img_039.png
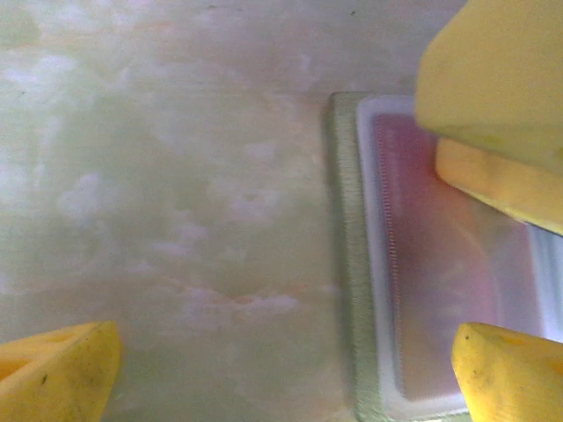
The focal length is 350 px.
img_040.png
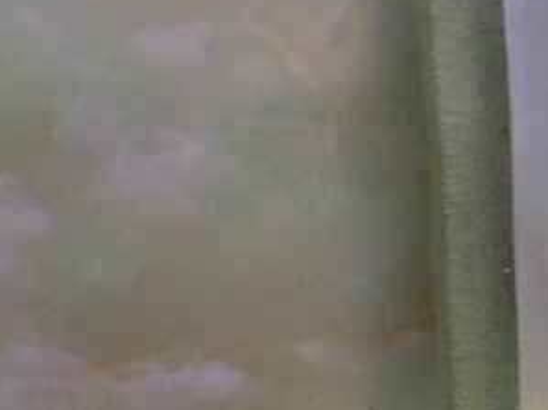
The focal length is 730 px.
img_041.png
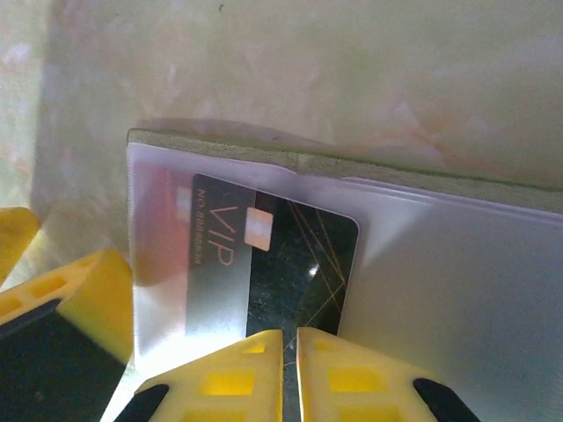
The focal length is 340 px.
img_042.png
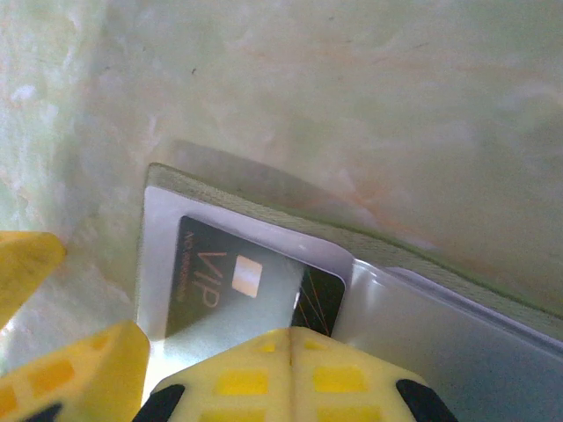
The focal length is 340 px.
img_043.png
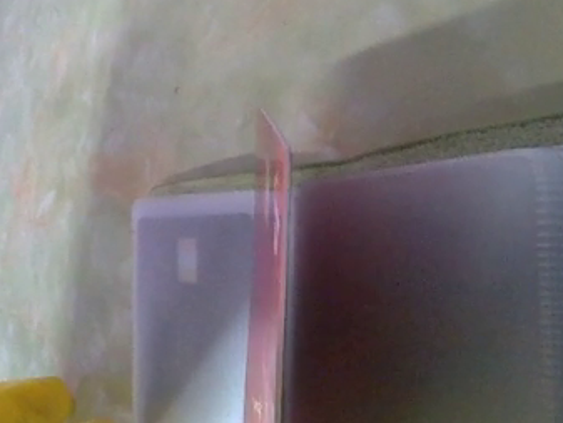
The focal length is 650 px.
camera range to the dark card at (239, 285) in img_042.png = 99 millimetres
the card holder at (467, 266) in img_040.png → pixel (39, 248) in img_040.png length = 61 millimetres
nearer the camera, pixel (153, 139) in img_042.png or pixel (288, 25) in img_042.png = Pixel (288, 25) in img_042.png
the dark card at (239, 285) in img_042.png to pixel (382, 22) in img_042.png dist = 78 millimetres
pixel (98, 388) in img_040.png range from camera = 101 millimetres
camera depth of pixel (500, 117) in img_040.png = 109 millimetres
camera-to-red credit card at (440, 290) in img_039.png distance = 116 millimetres
